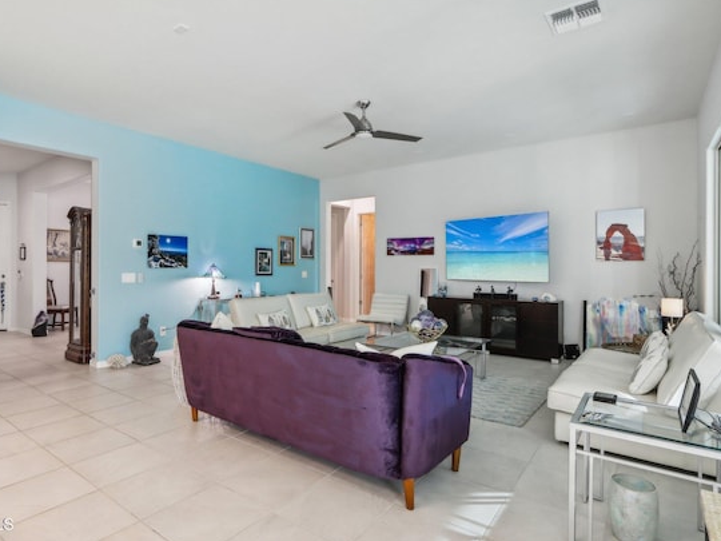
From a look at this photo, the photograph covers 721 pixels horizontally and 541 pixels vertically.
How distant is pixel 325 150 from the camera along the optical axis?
6380 mm

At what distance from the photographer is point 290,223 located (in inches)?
308

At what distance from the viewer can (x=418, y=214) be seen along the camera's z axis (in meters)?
7.28

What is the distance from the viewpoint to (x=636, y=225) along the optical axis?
5493 millimetres

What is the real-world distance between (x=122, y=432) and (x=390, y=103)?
390cm

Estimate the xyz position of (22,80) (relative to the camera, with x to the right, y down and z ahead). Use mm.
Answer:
(-3206, -1795, 3931)

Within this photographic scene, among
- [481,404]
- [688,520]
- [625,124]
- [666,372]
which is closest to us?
[688,520]

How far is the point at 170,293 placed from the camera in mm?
5891

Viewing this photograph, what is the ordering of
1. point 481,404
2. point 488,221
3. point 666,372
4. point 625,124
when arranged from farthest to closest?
point 488,221, point 625,124, point 481,404, point 666,372

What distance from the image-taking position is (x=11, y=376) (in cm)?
470

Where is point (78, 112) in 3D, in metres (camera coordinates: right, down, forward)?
(-3.23, -1.80, 4.77)

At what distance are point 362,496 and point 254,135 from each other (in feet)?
15.4

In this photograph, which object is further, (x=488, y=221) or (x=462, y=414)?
(x=488, y=221)

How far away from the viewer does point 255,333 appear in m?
2.94

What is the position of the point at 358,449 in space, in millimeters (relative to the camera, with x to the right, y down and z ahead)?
(-15, 981, 2375)

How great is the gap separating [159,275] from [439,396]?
467 centimetres

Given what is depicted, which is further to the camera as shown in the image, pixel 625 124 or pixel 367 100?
pixel 625 124

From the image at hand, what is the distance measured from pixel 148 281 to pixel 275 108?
286cm

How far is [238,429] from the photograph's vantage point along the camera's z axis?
10.9 feet

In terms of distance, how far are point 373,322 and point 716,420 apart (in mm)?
5507

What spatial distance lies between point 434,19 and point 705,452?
114 inches

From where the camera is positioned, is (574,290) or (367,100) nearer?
(367,100)

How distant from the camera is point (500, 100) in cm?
452
